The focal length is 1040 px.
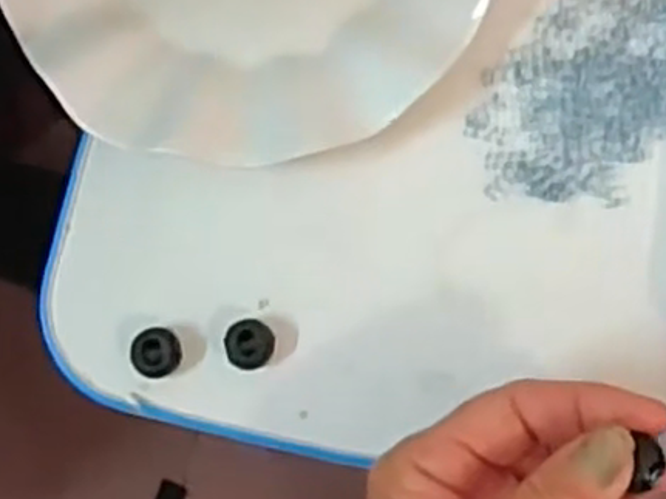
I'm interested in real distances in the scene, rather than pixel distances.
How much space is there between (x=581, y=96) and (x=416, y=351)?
11.3 cm

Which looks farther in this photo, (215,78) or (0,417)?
(0,417)

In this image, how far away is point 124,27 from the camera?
38.5 cm

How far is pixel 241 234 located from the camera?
385 millimetres

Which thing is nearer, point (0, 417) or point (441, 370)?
point (441, 370)

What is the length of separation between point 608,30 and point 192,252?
177 mm

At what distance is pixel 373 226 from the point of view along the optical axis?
0.382 meters

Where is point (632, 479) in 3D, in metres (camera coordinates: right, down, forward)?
(0.088, 0.067, 0.304)

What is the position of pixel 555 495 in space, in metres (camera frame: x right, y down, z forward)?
(0.064, 0.071, 0.300)

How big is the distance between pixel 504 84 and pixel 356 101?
0.059 meters

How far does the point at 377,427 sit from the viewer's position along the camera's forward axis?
1.217 feet

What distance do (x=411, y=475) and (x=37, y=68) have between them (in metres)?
0.192

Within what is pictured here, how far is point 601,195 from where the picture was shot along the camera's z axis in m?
0.381

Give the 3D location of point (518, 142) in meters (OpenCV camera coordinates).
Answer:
(0.069, -0.040, 0.384)

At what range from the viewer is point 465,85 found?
0.389m

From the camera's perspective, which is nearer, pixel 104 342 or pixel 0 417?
pixel 104 342

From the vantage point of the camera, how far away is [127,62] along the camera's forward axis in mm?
381

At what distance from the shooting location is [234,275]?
1.257ft

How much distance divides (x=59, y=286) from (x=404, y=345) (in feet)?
0.418

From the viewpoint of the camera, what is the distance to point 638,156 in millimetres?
381

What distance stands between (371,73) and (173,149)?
0.076 metres
